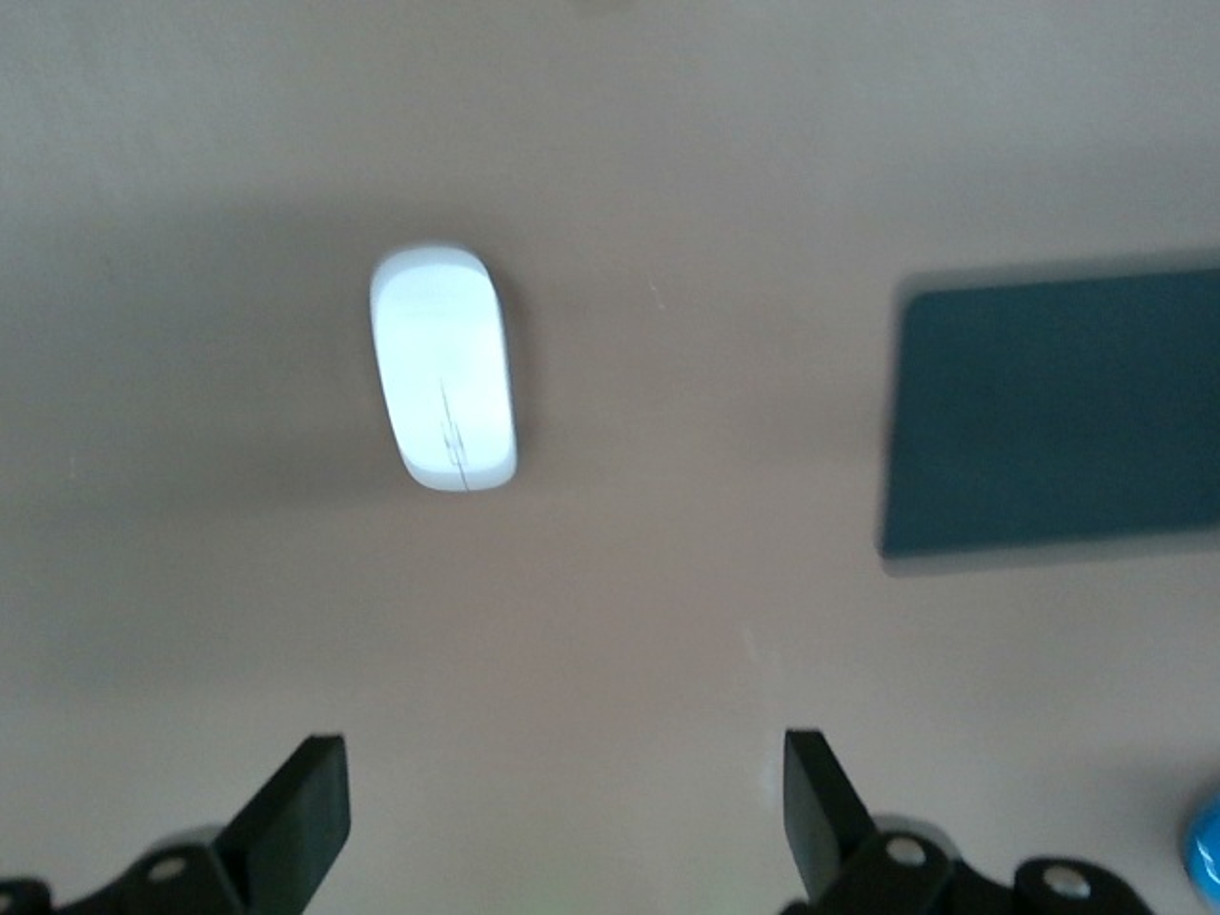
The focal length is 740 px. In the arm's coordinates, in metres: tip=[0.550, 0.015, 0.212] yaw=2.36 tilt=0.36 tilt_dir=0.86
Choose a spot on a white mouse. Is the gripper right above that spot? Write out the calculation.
White mouse: at (439, 325)
Where the gripper would land: (581, 395)
Error right in the image ≈ -0.064 m
Error up in the image ≈ 0.041 m
Image right, in the arm's axes = (cos(yaw), sin(yaw)) = (cos(2.36), sin(2.36)) = (-0.710, 0.704)
Image up, in the arm's axes = (-sin(yaw), cos(yaw)) = (-0.704, -0.710)
Move = error right × image right + error up × image up = -0.064 × (-0.710, 0.704) + 0.041 × (-0.704, -0.710) = (0.017, -0.074) m
Goal = tip + move = (0.550, 0.015) + (0.017, -0.074) = (0.567, -0.059) m
Distance to move = √(0.017² + (-0.074)²) = 0.076 m
Lined up (within 0.02 m)? 0.076 ≥ 0.02, so no
